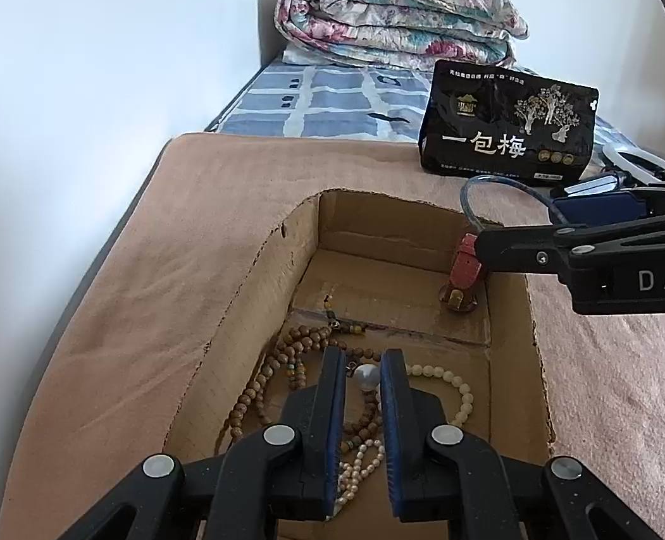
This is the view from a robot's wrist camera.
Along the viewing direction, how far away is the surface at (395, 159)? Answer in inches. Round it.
20
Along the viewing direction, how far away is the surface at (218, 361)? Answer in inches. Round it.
8
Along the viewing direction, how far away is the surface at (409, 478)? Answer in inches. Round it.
3
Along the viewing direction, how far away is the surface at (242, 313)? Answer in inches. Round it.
9
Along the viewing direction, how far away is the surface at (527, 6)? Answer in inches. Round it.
48
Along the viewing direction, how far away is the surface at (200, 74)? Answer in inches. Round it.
23
